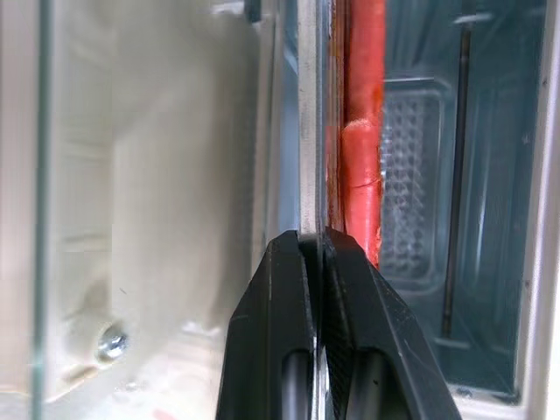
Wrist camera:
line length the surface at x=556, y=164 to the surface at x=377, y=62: 122 millimeters.
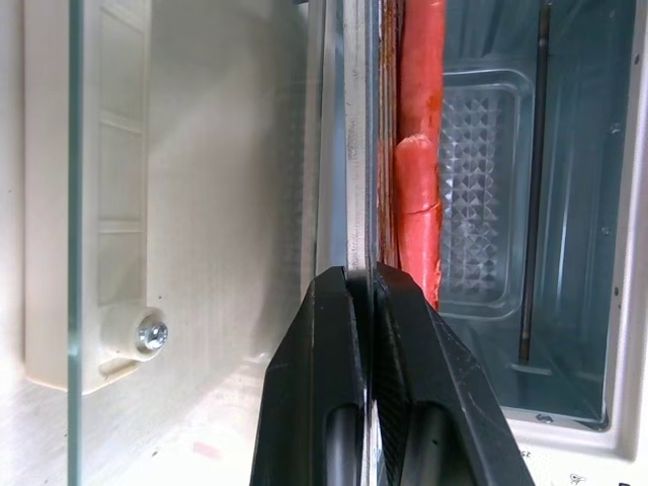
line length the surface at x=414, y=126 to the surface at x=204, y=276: 125 millimeters.
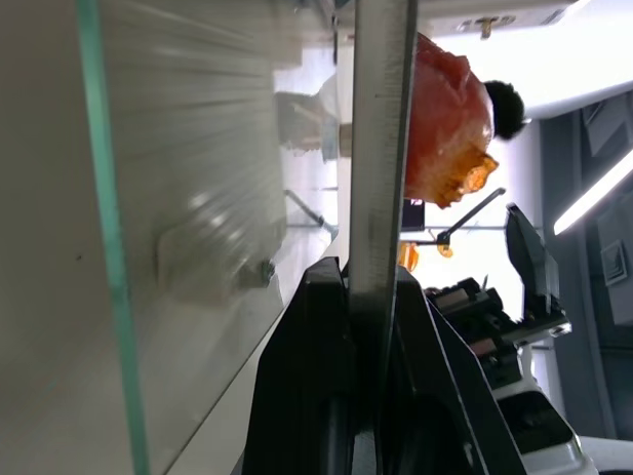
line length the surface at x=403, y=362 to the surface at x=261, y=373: 22 millimeters.
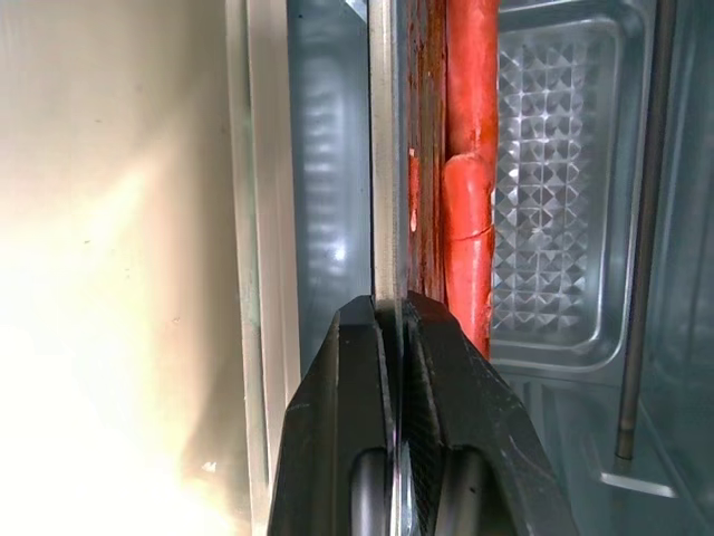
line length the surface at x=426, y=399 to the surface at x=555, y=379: 262 millimeters.
